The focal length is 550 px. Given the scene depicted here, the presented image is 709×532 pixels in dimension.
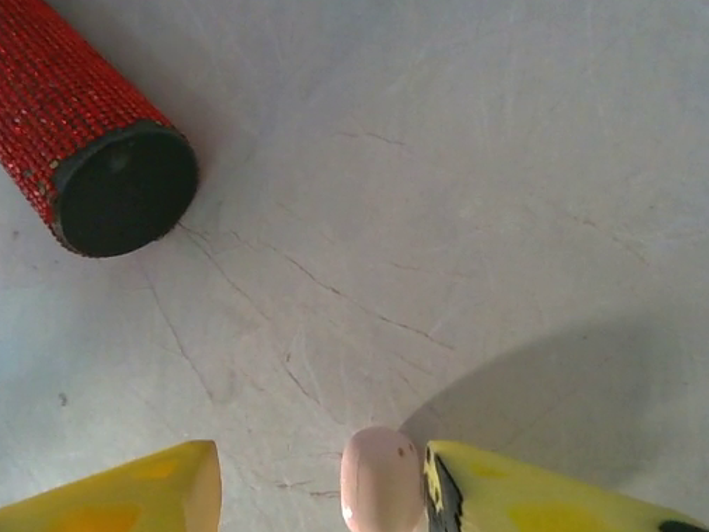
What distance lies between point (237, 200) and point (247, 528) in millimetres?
81

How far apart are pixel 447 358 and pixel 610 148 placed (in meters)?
0.049

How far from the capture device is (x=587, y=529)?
0.225 ft

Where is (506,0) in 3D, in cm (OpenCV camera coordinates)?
(2.9, -5.2, 10.9)

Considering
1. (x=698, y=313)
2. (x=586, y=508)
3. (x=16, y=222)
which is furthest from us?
(x=16, y=222)

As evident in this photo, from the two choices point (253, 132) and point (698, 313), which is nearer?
point (698, 313)

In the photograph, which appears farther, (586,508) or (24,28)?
(24,28)

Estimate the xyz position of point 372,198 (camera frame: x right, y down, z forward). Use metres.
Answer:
(0.004, -0.015, 0.121)

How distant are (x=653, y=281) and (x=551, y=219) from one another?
2.0cm

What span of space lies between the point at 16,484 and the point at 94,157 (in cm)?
12.9

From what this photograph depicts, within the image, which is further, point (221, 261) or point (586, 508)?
point (221, 261)

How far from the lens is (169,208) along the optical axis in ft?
0.454

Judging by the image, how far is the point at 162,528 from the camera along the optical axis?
0.062 m

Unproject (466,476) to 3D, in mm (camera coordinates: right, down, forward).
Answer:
(15, 29, 77)

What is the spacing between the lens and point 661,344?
0.095 m

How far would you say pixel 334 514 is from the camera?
0.398ft

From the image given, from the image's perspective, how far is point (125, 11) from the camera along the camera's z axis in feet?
0.527

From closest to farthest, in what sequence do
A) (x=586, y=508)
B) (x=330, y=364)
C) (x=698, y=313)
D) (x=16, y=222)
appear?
(x=586, y=508) < (x=698, y=313) < (x=330, y=364) < (x=16, y=222)

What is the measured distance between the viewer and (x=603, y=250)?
10.0 centimetres

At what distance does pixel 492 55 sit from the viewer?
0.360 feet

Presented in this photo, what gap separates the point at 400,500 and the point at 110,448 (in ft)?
0.312

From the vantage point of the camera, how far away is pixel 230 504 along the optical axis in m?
0.133

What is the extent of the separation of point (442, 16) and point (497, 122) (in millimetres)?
26
